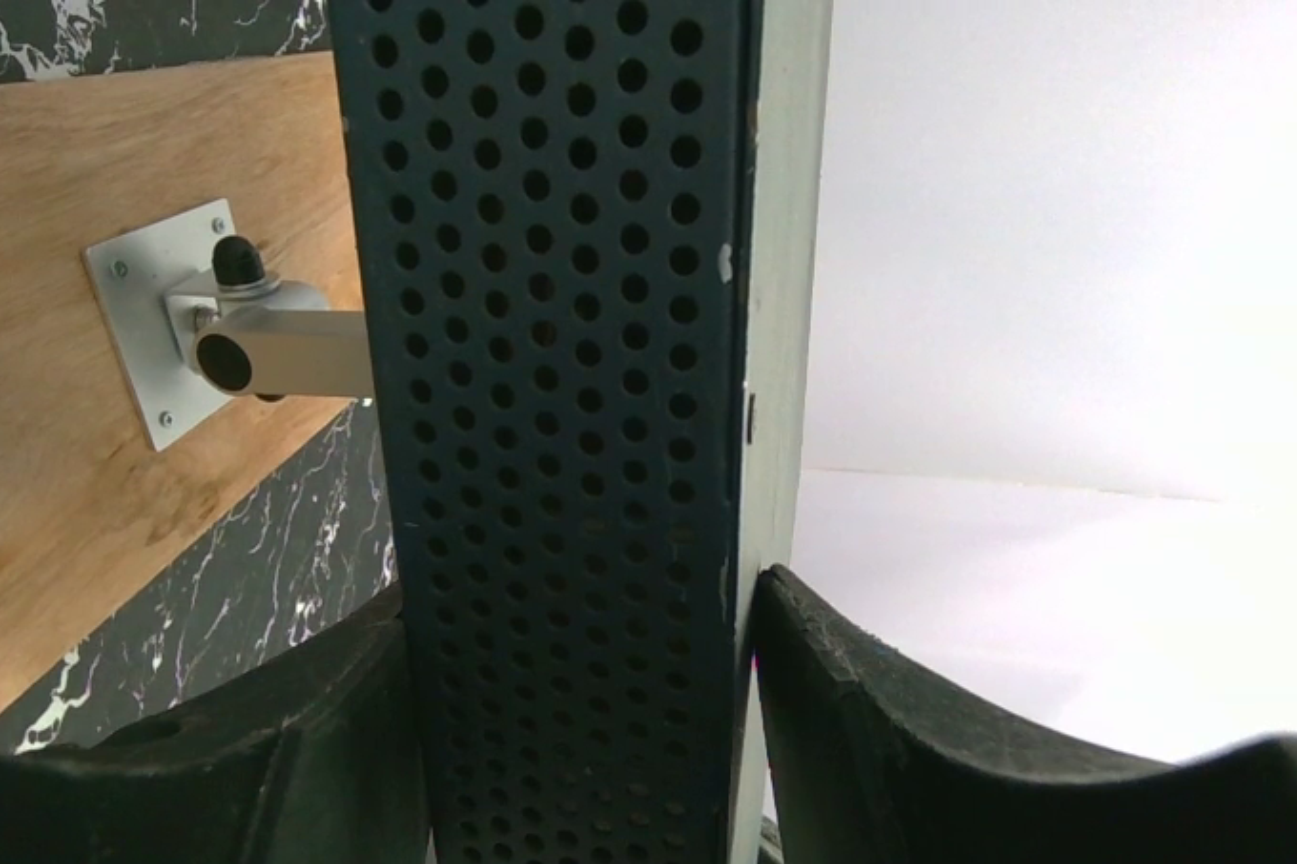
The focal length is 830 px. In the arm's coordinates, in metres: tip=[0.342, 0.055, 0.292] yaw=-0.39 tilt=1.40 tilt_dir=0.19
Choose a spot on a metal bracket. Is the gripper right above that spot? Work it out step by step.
Metal bracket: pixel (164, 325)
Spot straight below the gripper: left of the picture
Gap right in the picture ≈ 0.210 m
Gap up in the picture ≈ 0.006 m
Picture right, in the arm's axes = (cos(yaw), sin(yaw)) = (cos(-0.39), sin(-0.39)) = (0.925, -0.380)
Picture up, in the arm's axes = (-sin(yaw), cos(yaw)) = (0.380, 0.925)
Move = gap right · picture right + gap up · picture up = 0.210 · (0.925, -0.380) + 0.006 · (0.380, 0.925) = (0.197, -0.074) m
Target = tip + move = (0.342, 0.055) + (0.197, -0.074) = (0.539, -0.019) m
Distance to move = √(0.197² + (-0.074)²) = 0.210 m
Lined up (within 0.02 m)? 0.210 ≥ 0.02, so no
